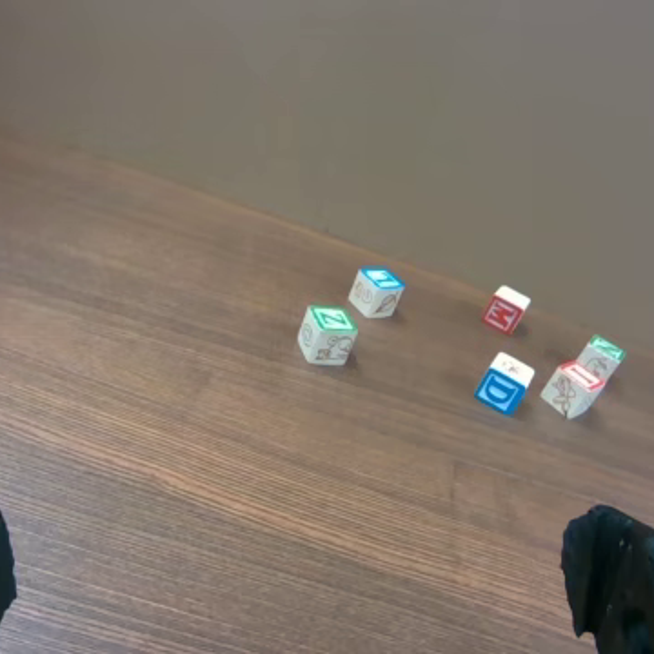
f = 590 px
1. Judging by the image, how wide do you think the white cube at x=326, y=336 is? (in cm)
~4.1 cm
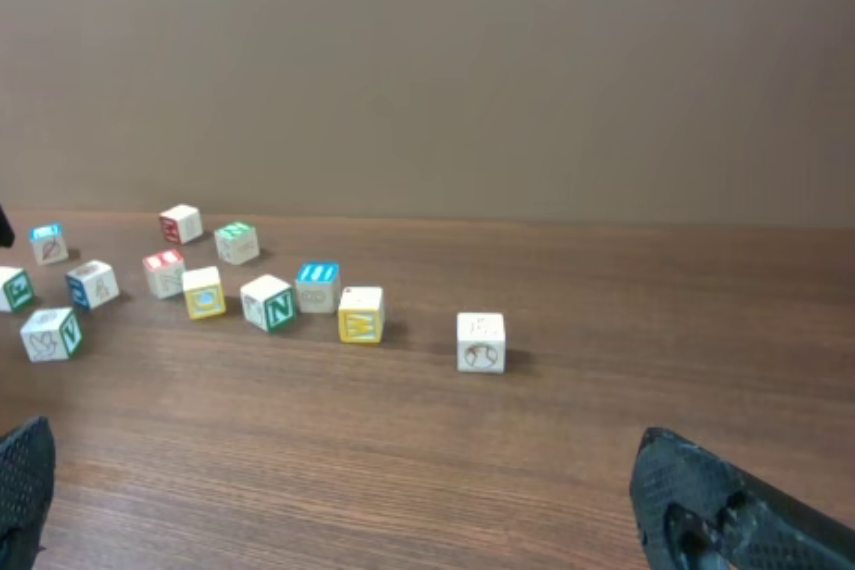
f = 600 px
2. Judging by the image, how wide do you think the pale cube at x=480, y=326 is? (in cm)
~3.0 cm
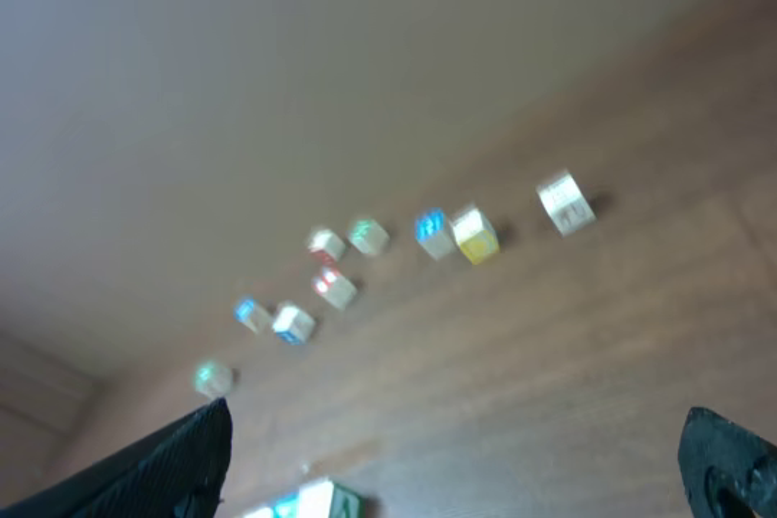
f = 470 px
3. Judging by the image, how wide do you think the yellow-marked cube at x=475, y=235 is? (in cm)
~3.5 cm
